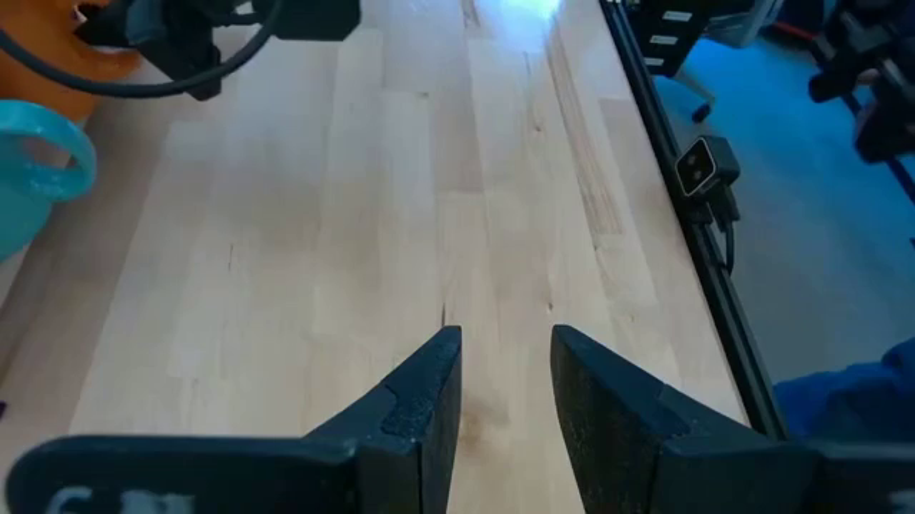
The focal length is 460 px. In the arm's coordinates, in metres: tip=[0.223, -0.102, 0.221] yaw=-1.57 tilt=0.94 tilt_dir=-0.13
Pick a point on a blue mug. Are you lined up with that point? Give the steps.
Blue mug: pixel (39, 184)
Where the gripper would land, going straight down: (418, 484)
Error right in the image ≈ -0.256 m
Error up in the image ≈ 0.158 m
Image right, in the arm's axes = (cos(yaw), sin(yaw)) = (cos(-1.57), sin(-1.57)) = (0.001, -1.000)
Image up, in the arm's axes = (-sin(yaw), cos(yaw)) = (1.000, 0.001)
Move = error right · image right + error up · image up = -0.256 · (0.001, -1.000) + 0.158 · (1.000, 0.001) = (0.158, 0.256) m
Target = tip + move = (0.223, -0.102) + (0.158, 0.256) = (0.381, 0.154) m
Length of the move = √(0.158² + 0.256²) = 0.301 m
Lined up (within 0.02 m)? 0.301 ≥ 0.02, so no
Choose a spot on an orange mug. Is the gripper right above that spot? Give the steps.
Orange mug: pixel (59, 49)
Where the gripper would land, going straight down: (418, 484)
Error right in the image ≈ -0.267 m
Error up in the image ≈ 0.249 m
Image right, in the arm's axes = (cos(yaw), sin(yaw)) = (cos(-1.57), sin(-1.57)) = (0.001, -1.000)
Image up, in the arm's axes = (-sin(yaw), cos(yaw)) = (1.000, 0.001)
Move = error right · image right + error up · image up = -0.267 · (0.001, -1.000) + 0.249 · (1.000, 0.001) = (0.249, 0.267) m
Target = tip + move = (0.223, -0.102) + (0.249, 0.267) = (0.472, 0.165) m
Length of the move = √(0.249² + 0.267²) = 0.365 m
Lined up (within 0.02 m)? 0.365 ≥ 0.02, so no
